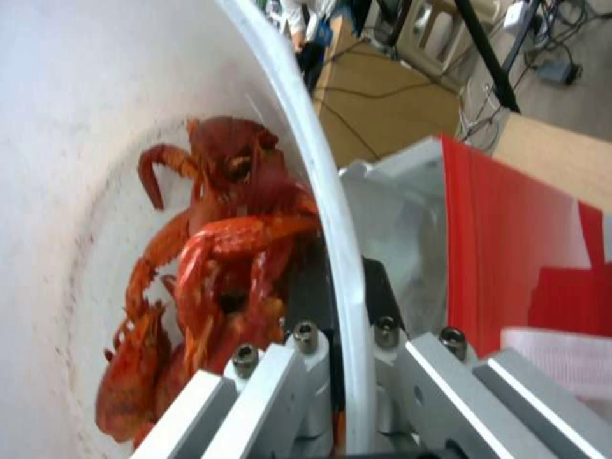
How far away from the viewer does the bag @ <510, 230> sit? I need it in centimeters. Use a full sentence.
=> Measured from the camera, the bag @ <510, 230> is 24.0 centimeters away.
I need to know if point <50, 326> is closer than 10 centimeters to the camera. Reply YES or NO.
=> NO.
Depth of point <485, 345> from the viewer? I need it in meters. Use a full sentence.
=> Along the camera's viewing axis, point <485, 345> is 0.218 meters out.
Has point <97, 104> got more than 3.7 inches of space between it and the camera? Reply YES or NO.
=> YES.
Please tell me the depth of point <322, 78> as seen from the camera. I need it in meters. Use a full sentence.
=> Measured from the camera, point <322, 78> is 1.568 meters away.
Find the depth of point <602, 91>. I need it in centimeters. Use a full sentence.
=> The camera is separated from point <602, 91> by 113.1 centimeters.
